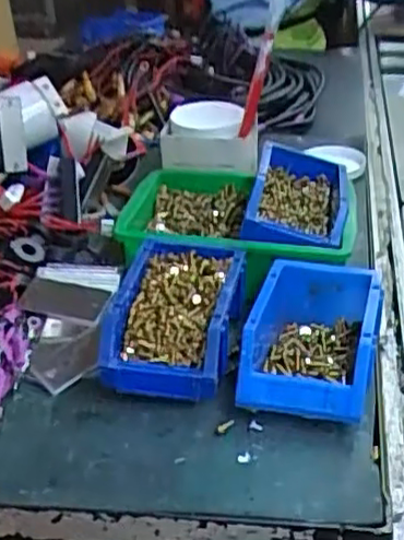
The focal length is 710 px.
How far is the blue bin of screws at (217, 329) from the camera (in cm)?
67.1
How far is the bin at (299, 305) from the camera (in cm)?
65.4
